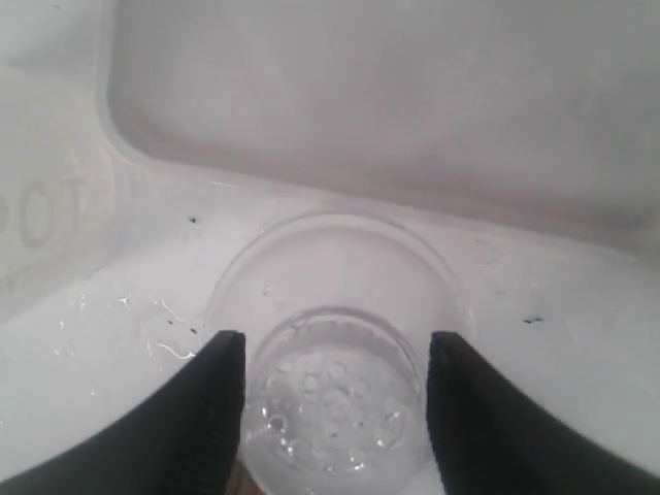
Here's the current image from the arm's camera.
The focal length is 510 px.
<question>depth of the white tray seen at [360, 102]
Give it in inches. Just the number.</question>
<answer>8.1</answer>
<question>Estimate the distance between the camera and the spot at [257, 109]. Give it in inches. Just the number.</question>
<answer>8.2</answer>
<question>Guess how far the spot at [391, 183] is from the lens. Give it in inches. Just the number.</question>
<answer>8.3</answer>
